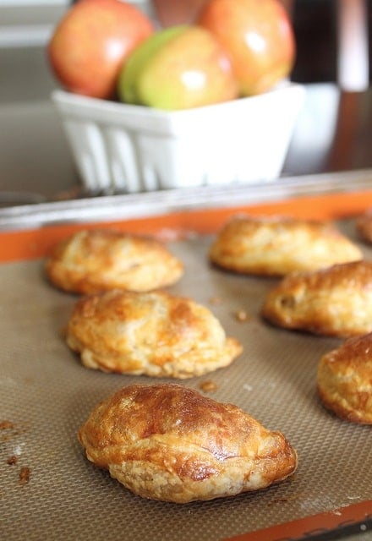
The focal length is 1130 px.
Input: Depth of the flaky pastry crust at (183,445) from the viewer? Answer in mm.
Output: 527
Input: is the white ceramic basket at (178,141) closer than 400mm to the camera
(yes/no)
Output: no
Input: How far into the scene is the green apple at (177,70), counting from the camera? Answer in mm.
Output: 727
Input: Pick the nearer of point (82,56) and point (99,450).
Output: point (99,450)
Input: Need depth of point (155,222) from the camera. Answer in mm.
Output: 753
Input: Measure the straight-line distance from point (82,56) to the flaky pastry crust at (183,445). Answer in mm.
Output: 337
